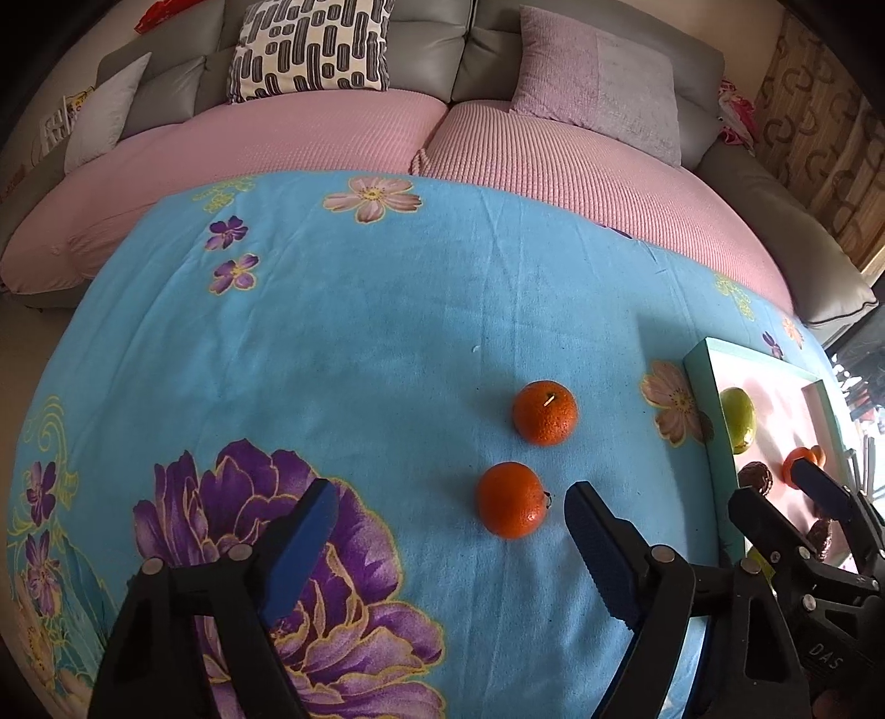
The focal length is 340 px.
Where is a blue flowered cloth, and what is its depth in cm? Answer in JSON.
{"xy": [281, 331], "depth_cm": 19.2}
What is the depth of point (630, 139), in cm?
48.5
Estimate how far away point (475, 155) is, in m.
0.366
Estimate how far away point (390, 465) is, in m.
0.166
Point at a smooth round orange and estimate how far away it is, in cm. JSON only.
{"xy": [511, 498], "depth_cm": 13.8}
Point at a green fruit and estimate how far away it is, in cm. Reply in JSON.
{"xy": [739, 410], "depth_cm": 17.4}
